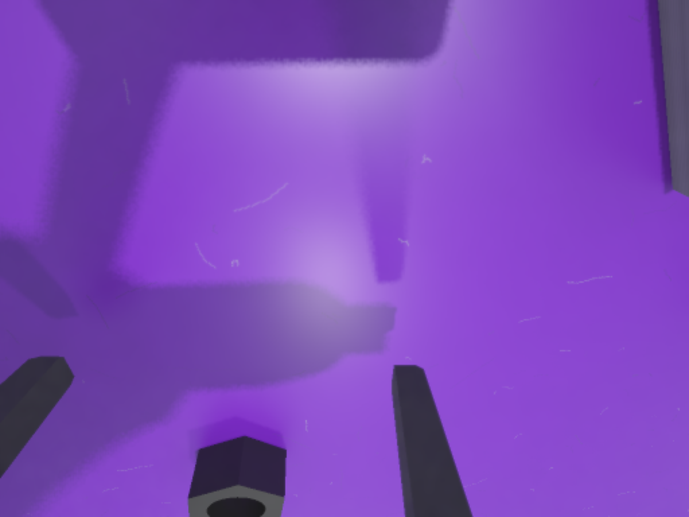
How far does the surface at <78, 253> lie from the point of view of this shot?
It's roughly 86 millimetres from the lens.
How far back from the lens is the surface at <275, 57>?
Close to 67 millimetres.
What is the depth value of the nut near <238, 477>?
I'd say 122 millimetres.
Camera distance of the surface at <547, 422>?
It's about 149 millimetres away.
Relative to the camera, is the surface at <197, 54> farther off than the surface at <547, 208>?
No
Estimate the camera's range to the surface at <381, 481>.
It's about 164 millimetres away.
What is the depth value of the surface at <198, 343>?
It's roughly 106 millimetres from the lens.
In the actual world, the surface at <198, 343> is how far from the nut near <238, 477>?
It comes to 51 millimetres.
